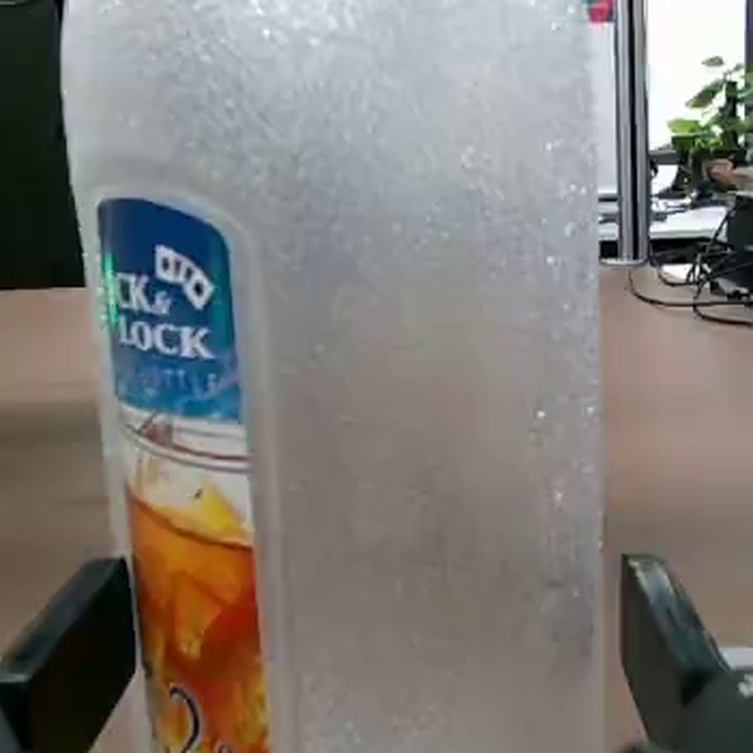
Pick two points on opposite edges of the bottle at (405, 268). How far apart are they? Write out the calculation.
True size ≈ 8.1 cm
Edges: (87, 278), (597, 263)
Size in the image = √((597 - 87)² + (278 - 263)²) = 510 px
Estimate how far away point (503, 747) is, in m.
0.130
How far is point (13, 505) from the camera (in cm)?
46.4
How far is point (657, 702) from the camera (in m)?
0.118
